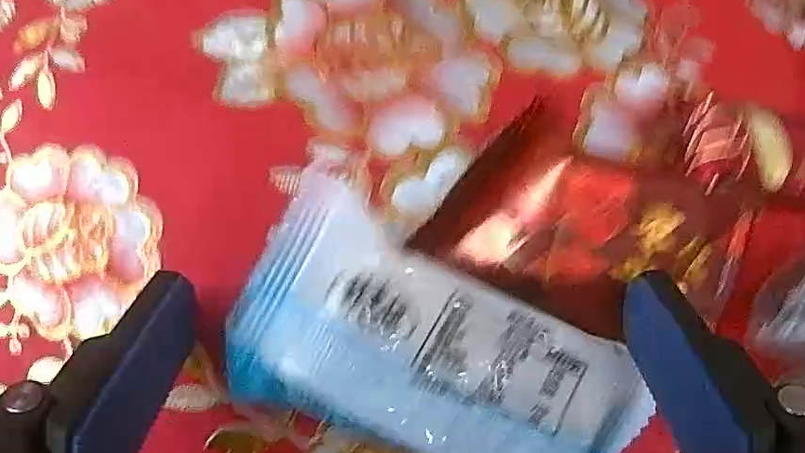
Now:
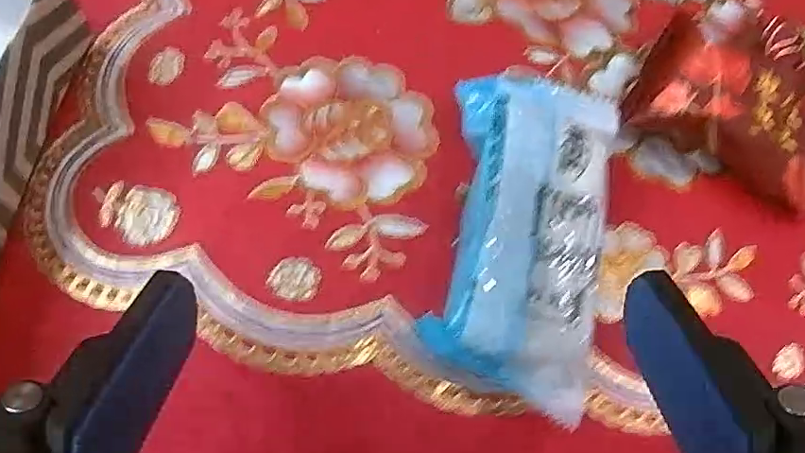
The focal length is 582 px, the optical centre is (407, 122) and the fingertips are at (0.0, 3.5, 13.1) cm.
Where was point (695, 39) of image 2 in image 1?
[550, 149]
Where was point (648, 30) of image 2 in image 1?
[505, 117]
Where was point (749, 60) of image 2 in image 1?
[636, 185]
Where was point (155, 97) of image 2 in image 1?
out of view
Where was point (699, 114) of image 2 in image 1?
[522, 273]
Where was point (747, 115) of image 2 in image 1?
[609, 275]
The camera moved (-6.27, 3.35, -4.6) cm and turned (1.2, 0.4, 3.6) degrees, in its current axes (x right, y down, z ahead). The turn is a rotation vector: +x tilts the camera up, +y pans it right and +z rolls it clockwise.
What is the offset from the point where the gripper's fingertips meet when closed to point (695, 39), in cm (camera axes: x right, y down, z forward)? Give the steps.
Match in image 1: (550, 149)
Lens distortion: too large to triangulate
Estimated depth ≈ 16.8 cm
Right of the camera ≈ 9.2 cm
Down from the camera ≈ -2.6 cm
From the fingertips = (right, down, depth) − fingertips = (9.2, -2.6, 16.8) − (0.0, 3.5, 13.1) = (9.2, -6.1, 3.7) cm
If I closed now, would that point be between the fingertips? no
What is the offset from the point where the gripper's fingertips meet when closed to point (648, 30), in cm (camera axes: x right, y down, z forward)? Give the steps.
Match in image 1: (505, 117)
Lens distortion: too large to triangulate
Estimated depth ≈ 19.7 cm
Right of the camera ≈ 8.8 cm
Down from the camera ≈ -3.3 cm
From the fingertips = (right, down, depth) − fingertips = (8.8, -3.3, 19.7) − (0.0, 3.5, 13.1) = (8.8, -6.8, 6.6) cm
If I closed now, would that point be between the fingertips? no
